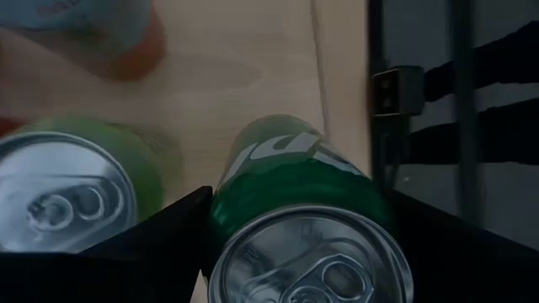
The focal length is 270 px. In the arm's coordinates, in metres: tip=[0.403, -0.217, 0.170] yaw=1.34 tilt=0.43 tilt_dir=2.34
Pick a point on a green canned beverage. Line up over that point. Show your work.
Green canned beverage: pixel (294, 176)
Spot straight below the gripper: (296, 201)
Error right in the picture ≈ -0.010 m
Error up in the picture ≈ 0.012 m
Picture right, in the arm's axes = (cos(yaw), sin(yaw)) = (cos(1.34), sin(1.34)) = (0.229, 0.973)
Picture up, in the arm's axes = (-sin(yaw), cos(yaw)) = (-0.973, 0.229)
Move = error right × picture right + error up × picture up = -0.010 × (0.229, 0.973) + 0.012 × (-0.973, 0.229) = (-0.014, -0.007) m
New position = tip + move = (0.403, -0.217) + (-0.014, -0.007) = (0.389, -0.224) m
Length of the move = √((-0.014)² + (-0.007)²) = 0.016 m
Already lined up (within 0.02 m)? 0.016 < 0.02, so yes
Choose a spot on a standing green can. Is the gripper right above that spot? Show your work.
Standing green can: pixel (58, 198)
Spot straight below the gripper: (296, 201)
Error right in the picture ≈ -0.084 m
Error up in the picture ≈ 0.004 m
Picture right, in the arm's axes = (cos(yaw), sin(yaw)) = (cos(1.34), sin(1.34)) = (0.229, 0.973)
Picture up, in the arm's axes = (-sin(yaw), cos(yaw)) = (-0.973, 0.229)
Move = error right × picture right + error up × picture up = -0.084 × (0.229, 0.973) + 0.004 × (-0.973, 0.229) = (-0.023, -0.081) m
New position = tip + move = (0.403, -0.217) + (-0.023, -0.081) = (0.380, -0.298) m
Length of the move = √((-0.023)² + (-0.081)²) = 0.084 m
Lined up (within 0.02 m)? 0.084 ≥ 0.02, so no
